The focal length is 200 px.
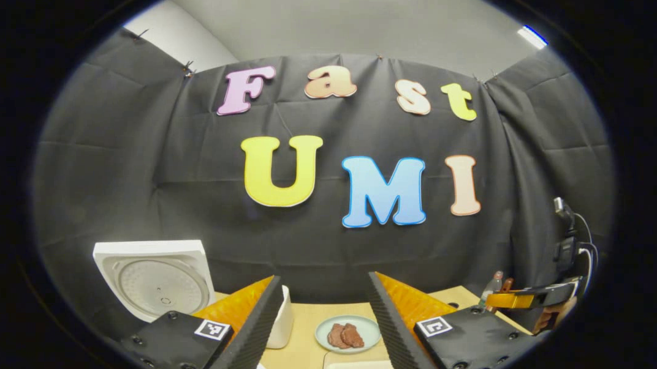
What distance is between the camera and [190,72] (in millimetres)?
909

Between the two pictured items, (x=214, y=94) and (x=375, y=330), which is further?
(x=214, y=94)

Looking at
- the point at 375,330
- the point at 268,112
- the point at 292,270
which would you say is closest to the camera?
the point at 375,330

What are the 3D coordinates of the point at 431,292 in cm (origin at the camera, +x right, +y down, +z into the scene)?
(53.2, 61.1, 75.3)

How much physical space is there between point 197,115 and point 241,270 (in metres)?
0.957

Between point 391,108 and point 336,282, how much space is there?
3.156 feet

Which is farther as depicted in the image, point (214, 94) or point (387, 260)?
point (214, 94)

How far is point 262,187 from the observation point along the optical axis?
81.6 centimetres

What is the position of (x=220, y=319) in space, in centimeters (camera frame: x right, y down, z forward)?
(-6.0, 8.6, 7.1)

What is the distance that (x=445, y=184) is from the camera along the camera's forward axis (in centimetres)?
80.7

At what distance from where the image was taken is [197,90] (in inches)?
34.39

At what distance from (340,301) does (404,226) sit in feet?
1.633

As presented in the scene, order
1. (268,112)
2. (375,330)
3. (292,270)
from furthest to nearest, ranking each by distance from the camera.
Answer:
(268,112), (292,270), (375,330)

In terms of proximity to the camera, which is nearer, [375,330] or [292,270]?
[375,330]

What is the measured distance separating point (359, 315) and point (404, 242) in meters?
0.403

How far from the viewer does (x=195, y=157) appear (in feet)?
2.655

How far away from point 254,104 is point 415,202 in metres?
0.942

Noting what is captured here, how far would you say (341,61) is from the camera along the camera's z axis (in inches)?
35.14

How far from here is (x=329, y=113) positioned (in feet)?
2.827

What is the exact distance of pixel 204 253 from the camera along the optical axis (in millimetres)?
303

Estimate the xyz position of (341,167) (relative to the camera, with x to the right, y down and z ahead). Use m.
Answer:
(0.054, -0.083, 0.830)

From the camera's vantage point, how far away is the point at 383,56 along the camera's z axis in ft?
3.045

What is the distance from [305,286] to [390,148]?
2.642 feet
